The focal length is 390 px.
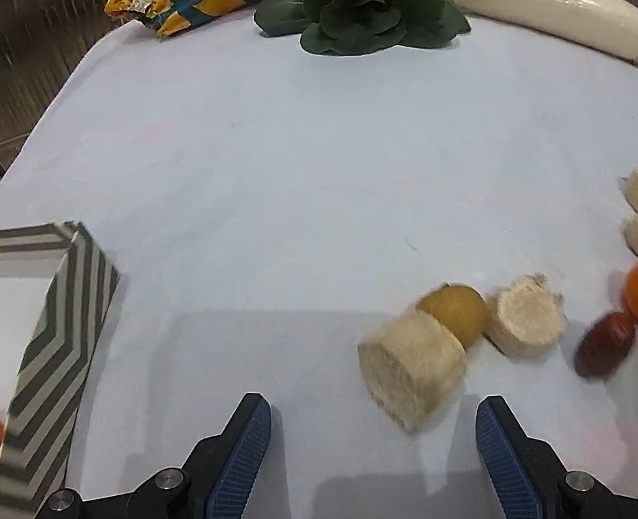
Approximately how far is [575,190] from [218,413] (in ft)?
0.649

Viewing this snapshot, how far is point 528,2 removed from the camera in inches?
11.14

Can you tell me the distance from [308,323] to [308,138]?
10.9cm

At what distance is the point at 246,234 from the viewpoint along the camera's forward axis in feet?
0.557

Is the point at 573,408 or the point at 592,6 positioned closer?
the point at 573,408

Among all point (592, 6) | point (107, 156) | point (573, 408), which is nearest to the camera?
point (573, 408)

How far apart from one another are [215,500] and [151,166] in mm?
187

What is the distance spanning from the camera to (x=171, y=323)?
0.147 m

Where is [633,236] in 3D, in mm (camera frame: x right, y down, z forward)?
(151, -17, 147)

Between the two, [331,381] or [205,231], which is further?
[205,231]

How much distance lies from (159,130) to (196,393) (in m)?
0.175

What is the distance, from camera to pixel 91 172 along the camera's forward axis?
0.215m

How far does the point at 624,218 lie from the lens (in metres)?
0.162

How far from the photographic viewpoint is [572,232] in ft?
0.520

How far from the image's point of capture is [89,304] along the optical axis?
0.140 meters

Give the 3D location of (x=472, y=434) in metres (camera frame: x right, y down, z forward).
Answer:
(0.049, 0.057, 0.113)

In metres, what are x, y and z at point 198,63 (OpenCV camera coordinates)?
(-0.102, -0.162, 0.286)

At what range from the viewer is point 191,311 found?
0.150 m

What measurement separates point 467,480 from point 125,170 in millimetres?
229

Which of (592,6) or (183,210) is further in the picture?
(592,6)

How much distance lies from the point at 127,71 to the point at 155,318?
0.277m

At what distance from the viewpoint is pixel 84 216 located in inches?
7.56

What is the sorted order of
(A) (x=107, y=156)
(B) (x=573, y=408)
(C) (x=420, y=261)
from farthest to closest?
1. (A) (x=107, y=156)
2. (C) (x=420, y=261)
3. (B) (x=573, y=408)
